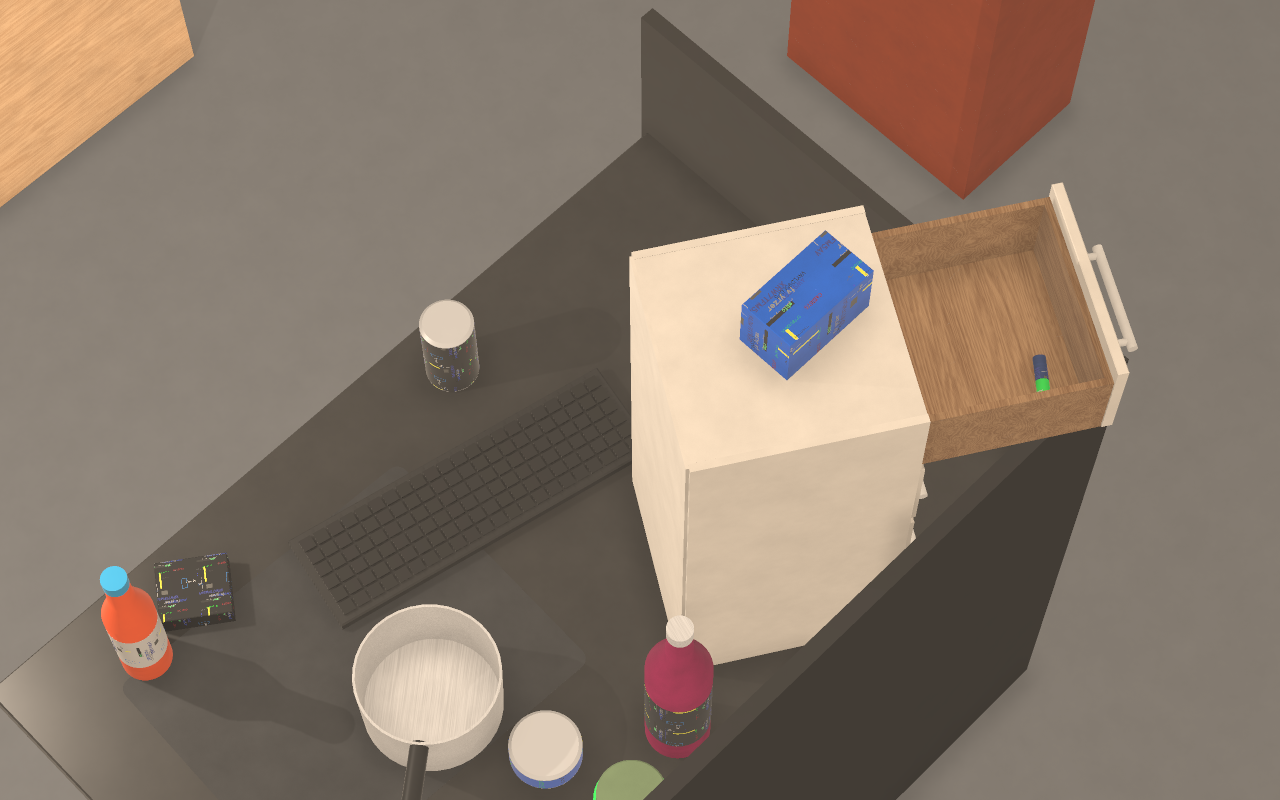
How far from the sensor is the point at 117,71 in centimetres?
424.0

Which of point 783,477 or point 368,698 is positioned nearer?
point 783,477

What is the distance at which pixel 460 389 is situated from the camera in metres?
3.420

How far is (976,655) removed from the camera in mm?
3560

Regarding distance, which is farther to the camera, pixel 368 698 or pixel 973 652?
pixel 973 652

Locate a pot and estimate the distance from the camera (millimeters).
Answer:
(429,689), 3246 millimeters

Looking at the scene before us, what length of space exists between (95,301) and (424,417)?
961 millimetres

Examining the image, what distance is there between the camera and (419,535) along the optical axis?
3.320 m

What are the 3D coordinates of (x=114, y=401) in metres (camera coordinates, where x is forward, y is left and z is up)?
(4.102, 0.772, -0.002)

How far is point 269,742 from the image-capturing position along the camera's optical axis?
3.221m

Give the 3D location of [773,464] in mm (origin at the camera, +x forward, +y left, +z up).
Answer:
(2804, -134, -65)

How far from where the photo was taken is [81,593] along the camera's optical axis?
396.4 cm

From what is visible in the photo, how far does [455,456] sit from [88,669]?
1.640 feet

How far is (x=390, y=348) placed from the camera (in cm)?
414.0

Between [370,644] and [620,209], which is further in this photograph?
[620,209]

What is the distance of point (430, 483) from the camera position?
3.354 meters

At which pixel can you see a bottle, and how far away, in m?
[678,691], 3.036 m

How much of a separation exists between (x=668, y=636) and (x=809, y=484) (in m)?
0.236

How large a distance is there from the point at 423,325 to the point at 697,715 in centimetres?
59.0
